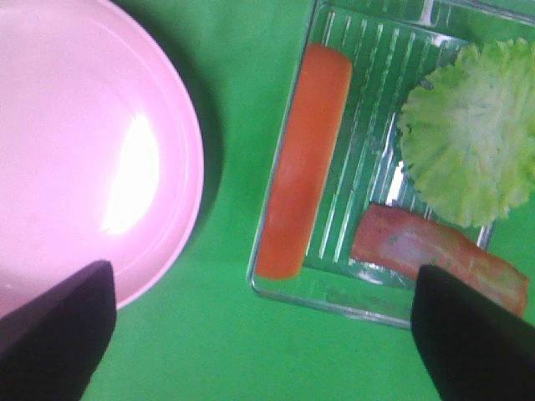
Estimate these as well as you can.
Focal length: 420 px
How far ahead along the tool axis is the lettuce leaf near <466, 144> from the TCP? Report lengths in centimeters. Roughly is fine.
The lettuce leaf near <466, 144>: 16 cm.
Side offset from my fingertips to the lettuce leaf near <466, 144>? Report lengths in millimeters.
134 mm right to line up with the lettuce leaf near <466, 144>.
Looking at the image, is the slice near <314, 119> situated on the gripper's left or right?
That's right.
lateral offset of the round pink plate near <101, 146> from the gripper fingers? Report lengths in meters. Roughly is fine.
It comes to 0.10 m left.
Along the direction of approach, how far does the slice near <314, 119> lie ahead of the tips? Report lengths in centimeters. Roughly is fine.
Approximately 5 cm.
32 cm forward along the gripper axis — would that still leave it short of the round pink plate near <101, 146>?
Nope.
